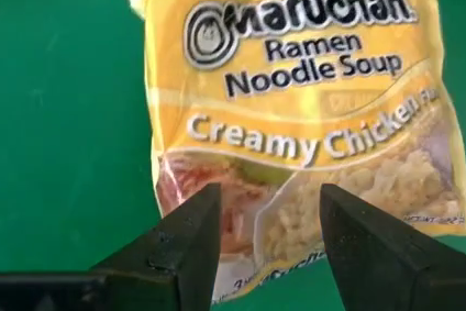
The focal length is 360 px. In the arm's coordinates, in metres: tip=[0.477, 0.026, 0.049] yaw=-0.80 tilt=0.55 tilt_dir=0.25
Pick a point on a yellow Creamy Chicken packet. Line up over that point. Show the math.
Yellow Creamy Chicken packet: at (297, 123)
Going straight down, the gripper lands at: (266, 197)
Error right in the image: about 0.011 m
Error up in the image: about 0.024 m
Image right, in the arm's axes = (cos(yaw), sin(yaw)) = (cos(-0.80), sin(-0.80)) = (0.697, -0.717)
Image up, in the arm's axes = (-sin(yaw), cos(yaw)) = (0.717, 0.697)
Move = error right * image right + error up * image up = 0.011 * (0.697, -0.717) + 0.024 * (0.717, 0.697) = (0.025, 0.009) m
Goal = tip + move = (0.477, 0.026) + (0.025, 0.009) = (0.502, 0.035) m
Length of the move = sqrt(0.025^2 + 0.009^2) = 0.027 m
Lined up before moving (within 0.02 m)? 0.027 >= 0.02, so no
